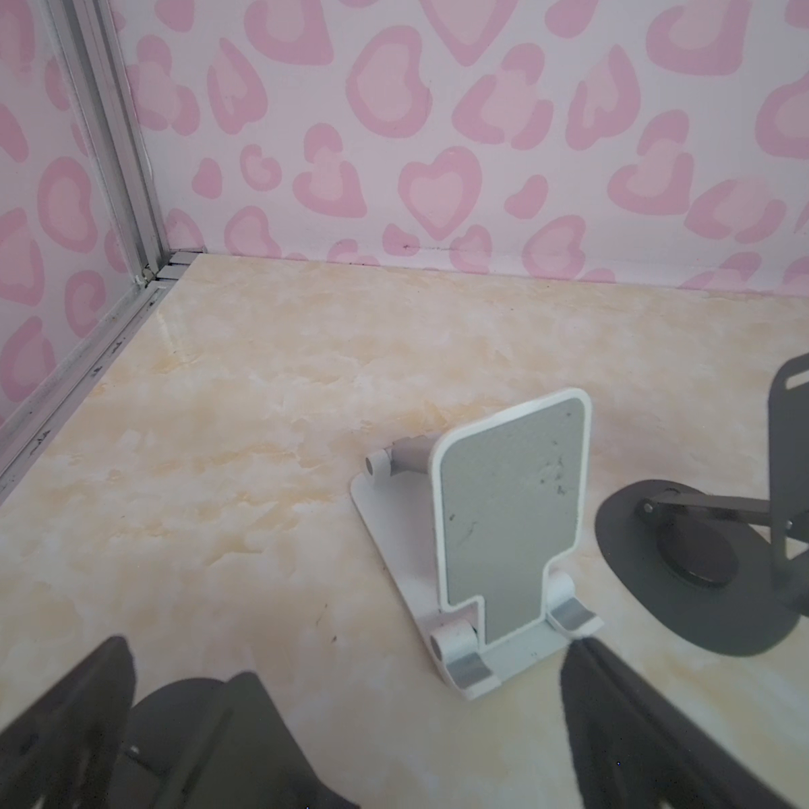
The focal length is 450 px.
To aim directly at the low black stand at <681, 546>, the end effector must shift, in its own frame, down.
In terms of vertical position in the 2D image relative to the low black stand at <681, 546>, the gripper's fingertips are further down.
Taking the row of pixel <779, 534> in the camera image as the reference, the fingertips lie below it.
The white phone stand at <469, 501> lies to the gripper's right.
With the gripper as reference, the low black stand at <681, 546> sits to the right.
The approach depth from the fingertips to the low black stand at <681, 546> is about 10.3 centimeters.
